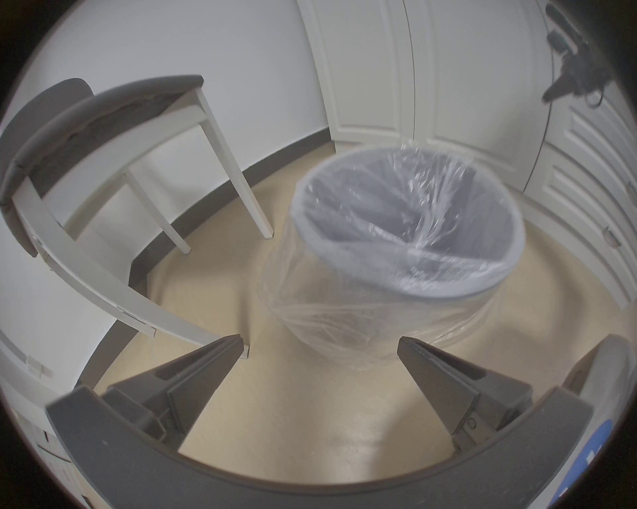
which one is more distant point (179, 173) or point (449, 273)
Reply in plain English.
Point (179, 173), by depth.
Give the depth of point (162, 254) relative to the camera. (in centimetres) Round it. Reply in plain English.
Close to 59 centimetres.
Which of point (189, 390) and point (222, 206) is at the front, depth-wise? Reply in plain English.
I'd say point (189, 390).
Please estimate how far point (179, 173) lies from point (162, 254). (in centimetres) Round it. Reply in plain English.
I'd say 36 centimetres.
farther from camera: point (426, 190) or point (202, 199)? Reply in plain English.
Farther: point (202, 199)
